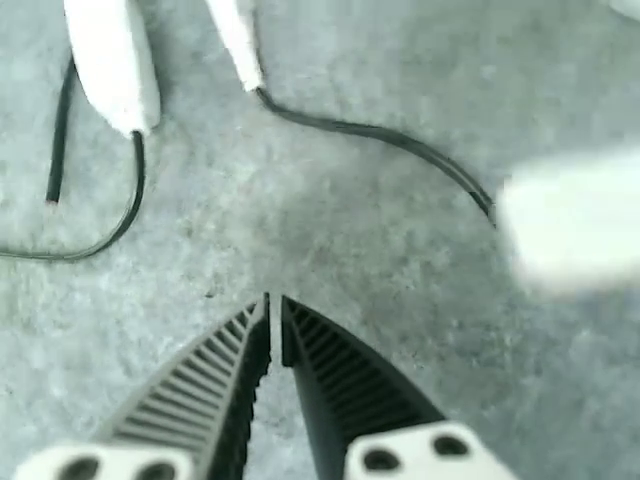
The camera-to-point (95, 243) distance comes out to 0.188 metres.
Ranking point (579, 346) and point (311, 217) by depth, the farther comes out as point (311, 217).
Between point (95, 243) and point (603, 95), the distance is 0.194 metres.
